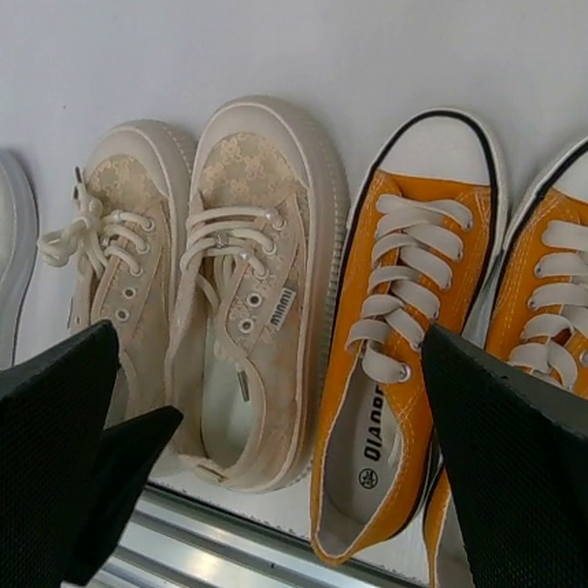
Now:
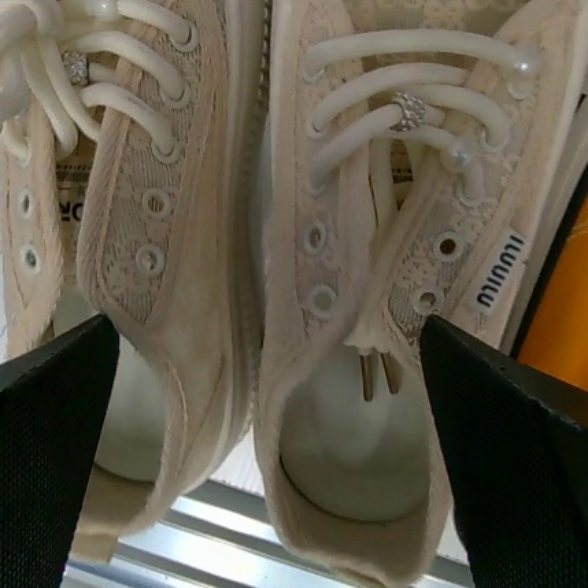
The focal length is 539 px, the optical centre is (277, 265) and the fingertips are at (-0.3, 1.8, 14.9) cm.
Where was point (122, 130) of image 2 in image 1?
[116, 263]
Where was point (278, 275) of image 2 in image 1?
[172, 315]
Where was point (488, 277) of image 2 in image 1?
[275, 311]
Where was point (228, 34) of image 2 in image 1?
[170, 223]
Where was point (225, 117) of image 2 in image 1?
[170, 258]
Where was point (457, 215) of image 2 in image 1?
[255, 284]
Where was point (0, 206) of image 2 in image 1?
[72, 303]
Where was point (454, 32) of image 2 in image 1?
[243, 207]
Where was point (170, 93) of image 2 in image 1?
[140, 248]
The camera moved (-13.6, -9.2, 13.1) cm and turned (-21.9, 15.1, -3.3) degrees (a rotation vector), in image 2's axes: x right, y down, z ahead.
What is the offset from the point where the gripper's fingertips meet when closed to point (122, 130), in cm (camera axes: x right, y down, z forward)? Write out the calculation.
In image 1: (116, 263)
Lens distortion: small
Corrected for the turn = (116, 263) rotated by (21.9, -15.1, 3.3) degrees = (-75, 13)
Shift in x = -75 − 122 = -197 px
Pixels from centre = -75 − 277 = -352 px
Depth = (focal length × move right − pixels from centre × move ahead) / shift = (539 × (-13.6) − (-352) × 13.1) / (-197) = (-7330.4 − (-4611.2)) / (-197) = -2719.2 / (-197) = 13.8 cm
Right of the camera = (x − centre x) × depth / focal length = (122 − 277) × 13.8 / 539 = -4.0 cm
Down from the camera = (y − centre y) × depth / focal length = (130 − 265) × 13.8 / 539 = -3.5 cm
From the fingertips = (right, down, depth) − fingertips = (-4.0, -3.5, 13.8) − (-0.3, 1.8, 14.9) = (-3.7, -5.3, -1.1) cm
If I closed now, would that point be between the fingertips? no
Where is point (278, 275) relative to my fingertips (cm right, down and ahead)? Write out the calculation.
In image 1: (172, 315)
Lens distortion: small
Corrected for the turn = (172, 315) rotated by (21.9, -15.1, 3.3) degrees = (6, 86)
Shift in x = 6 − 278 = -272 px
Pixels from centre = 6 − 277 = -271 px
Depth = (focal length × move right − pixels from centre × move ahead) / shift = (539 × (-13.6) − (-271) × 13.1) / (-272) = (-7330.4 − (-3550.1)) / (-272) = -3780.3 / (-272) = 13.9 cm
Right of the camera = (x − centre x) × depth / focal length = (278 − 277) × 13.9 / 539 = 0.0 cm
Down from the camera = (y − centre y) × depth / focal length = (275 − 265) × 13.9 / 539 = 0.3 cm
From the fingertips = (right, down, depth) − fingertips = (0.0, 0.3, 13.9) − (-0.3, 1.8, 14.9) = (0.3, -1.5, -1.0) cm
If I closed now, would that point be between the fingertips? maybe
